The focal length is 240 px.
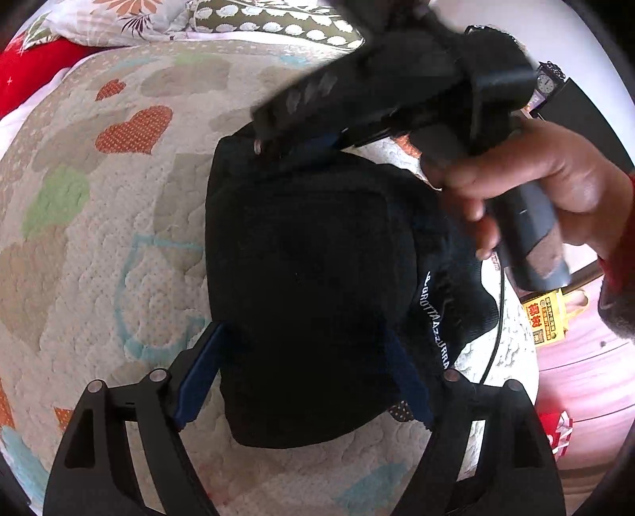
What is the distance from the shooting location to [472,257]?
0.508ft

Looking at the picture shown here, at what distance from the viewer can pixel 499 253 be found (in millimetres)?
100

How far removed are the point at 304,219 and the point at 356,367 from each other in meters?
0.085

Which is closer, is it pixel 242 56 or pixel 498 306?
pixel 498 306

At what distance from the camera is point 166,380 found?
2.59 inches

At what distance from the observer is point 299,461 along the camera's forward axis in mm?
118

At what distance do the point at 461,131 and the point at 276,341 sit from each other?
0.122 m

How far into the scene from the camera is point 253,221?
135 millimetres

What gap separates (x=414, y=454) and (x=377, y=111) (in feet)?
0.726

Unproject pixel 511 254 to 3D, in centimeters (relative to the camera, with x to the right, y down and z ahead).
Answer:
(10.5, -0.3, 9.2)

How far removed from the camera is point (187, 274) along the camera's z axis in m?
0.150

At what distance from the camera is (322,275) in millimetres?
128

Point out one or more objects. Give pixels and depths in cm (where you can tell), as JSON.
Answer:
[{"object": "heart-patterned quilt", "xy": [99, 237], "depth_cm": 13.7}, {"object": "yellow box", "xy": [547, 317]}, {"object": "cable", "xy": [501, 320]}, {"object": "black pants", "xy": [310, 286], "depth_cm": 12.5}]

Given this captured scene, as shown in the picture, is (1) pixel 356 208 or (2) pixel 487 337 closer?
(1) pixel 356 208

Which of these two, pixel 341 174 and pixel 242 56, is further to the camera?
pixel 242 56

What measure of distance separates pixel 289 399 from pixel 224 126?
9.50 inches

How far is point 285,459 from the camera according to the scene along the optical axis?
117 millimetres

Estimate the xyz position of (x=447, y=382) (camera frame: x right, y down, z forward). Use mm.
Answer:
(48, 42, 65)
